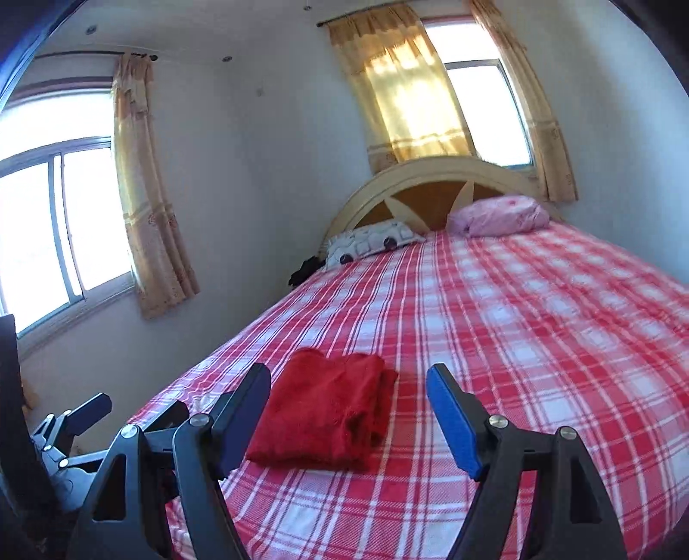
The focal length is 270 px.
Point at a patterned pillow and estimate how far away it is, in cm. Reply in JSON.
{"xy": [357, 244], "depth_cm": 152.1}
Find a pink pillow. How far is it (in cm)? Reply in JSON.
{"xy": [496, 216], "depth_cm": 123.2}
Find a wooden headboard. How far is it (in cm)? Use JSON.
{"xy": [417, 191], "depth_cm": 172.8}
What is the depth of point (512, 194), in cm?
148.6
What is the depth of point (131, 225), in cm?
106.7
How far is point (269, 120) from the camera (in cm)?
190.7
